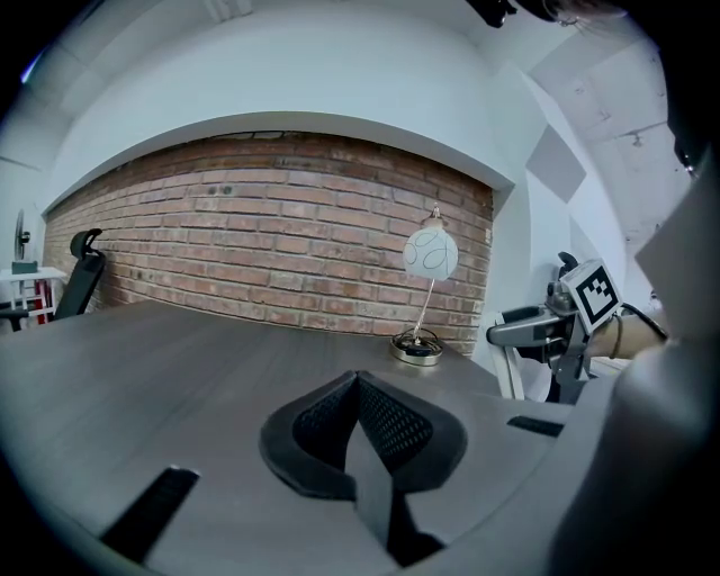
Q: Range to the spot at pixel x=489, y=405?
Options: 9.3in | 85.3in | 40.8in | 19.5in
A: 9.3in
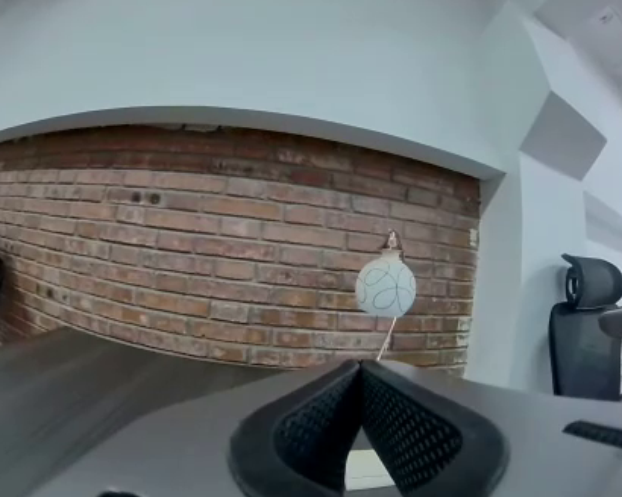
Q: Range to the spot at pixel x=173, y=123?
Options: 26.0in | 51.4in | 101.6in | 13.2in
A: 26.0in
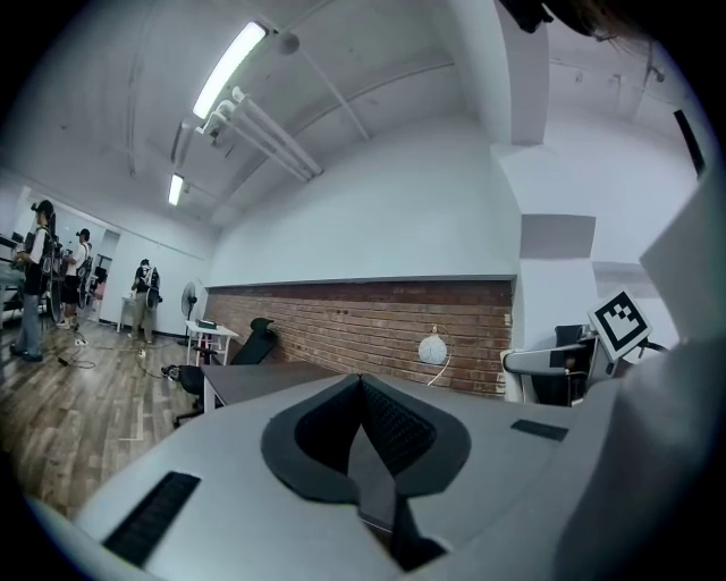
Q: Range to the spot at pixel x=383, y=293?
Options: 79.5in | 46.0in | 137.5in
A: 46.0in
